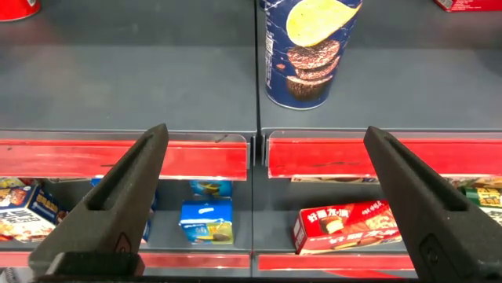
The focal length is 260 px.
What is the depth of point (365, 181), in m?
0.657
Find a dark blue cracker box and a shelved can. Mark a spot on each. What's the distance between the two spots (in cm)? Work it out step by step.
Dark blue cracker box: at (206, 215), depth ≈ 48.1 cm
Shelved can: at (309, 23), depth ≈ 20.1 cm
Gap in the image plane ≈ 26.5 cm
Depth gap = 48.1 − 20.1 = 28.0 cm
Distance = √(gap in the image plane² + depth gap²) = √(26.5² + 28.0²) = 38.6 cm
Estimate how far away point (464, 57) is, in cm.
31.7
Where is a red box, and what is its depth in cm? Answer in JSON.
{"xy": [335, 227], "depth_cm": 49.4}
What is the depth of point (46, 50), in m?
0.324
